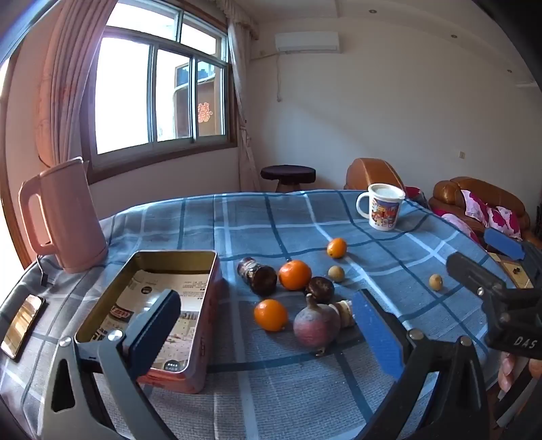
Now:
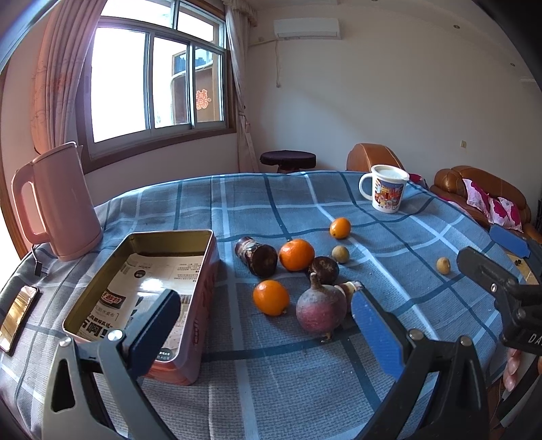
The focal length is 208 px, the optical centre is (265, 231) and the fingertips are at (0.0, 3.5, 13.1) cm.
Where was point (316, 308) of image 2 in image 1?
[311, 325]
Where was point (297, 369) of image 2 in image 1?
[294, 379]
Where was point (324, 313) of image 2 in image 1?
[318, 330]
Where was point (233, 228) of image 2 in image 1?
[235, 247]
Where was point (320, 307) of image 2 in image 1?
[315, 325]
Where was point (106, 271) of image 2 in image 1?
[114, 286]
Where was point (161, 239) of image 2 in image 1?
[166, 257]
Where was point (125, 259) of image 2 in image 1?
[132, 275]
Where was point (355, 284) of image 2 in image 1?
[349, 303]
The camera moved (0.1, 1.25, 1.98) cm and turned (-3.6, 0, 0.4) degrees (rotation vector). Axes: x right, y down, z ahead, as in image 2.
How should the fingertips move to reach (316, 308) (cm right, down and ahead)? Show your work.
Same point in image 1: (311, 325)
Lens distortion: small
Without the rotation = (311, 325) rotated by (3.6, 0, -0.4) degrees = (310, 309)
Disparity in x = 310 - 316 = -6 px, too small to triangulate
Depth by eye: about 17.4 cm
Right of the camera: about 4.6 cm
Down from the camera: about 6.9 cm
From the fingertips = (right, down, depth) - fingertips = (4.6, 6.9, 17.4) - (0.0, 3.5, 13.1) = (4.6, 3.4, 4.3) cm
Would closing now pinch that exact spot? no
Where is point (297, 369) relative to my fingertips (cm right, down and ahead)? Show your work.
Same point in image 1: (294, 379)
Lens distortion: too large to triangulate
Depth by eye: about 15.4 cm
Right of the camera: about 2.9 cm
Down from the camera: about 12.3 cm
From the fingertips = (right, down, depth) - fingertips = (2.9, 12.3, 15.4) - (0.0, 3.5, 13.1) = (2.9, 8.8, 2.3) cm
Would closing now pinch that exact spot? no
